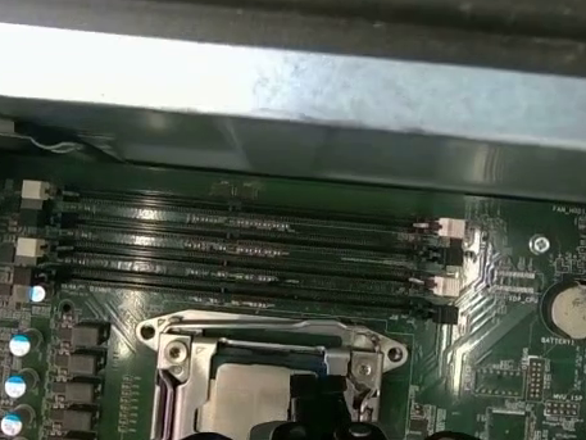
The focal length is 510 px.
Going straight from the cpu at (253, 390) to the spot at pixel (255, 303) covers 3.1 cm.
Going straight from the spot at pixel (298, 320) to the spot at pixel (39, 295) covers 9.5 cm.
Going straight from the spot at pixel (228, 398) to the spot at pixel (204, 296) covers 3.8 cm.
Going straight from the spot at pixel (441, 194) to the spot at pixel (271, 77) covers 16.1 cm.
